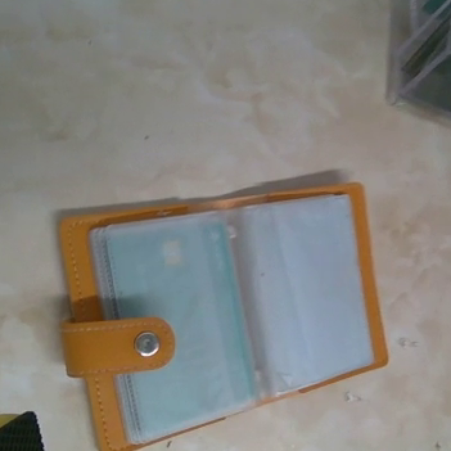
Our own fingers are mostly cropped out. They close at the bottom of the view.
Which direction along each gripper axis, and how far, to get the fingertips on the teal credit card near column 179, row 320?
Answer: Left by 4.6 centimetres, down by 5.2 centimetres and forward by 12.2 centimetres
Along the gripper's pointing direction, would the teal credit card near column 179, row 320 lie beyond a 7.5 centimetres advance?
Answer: Yes
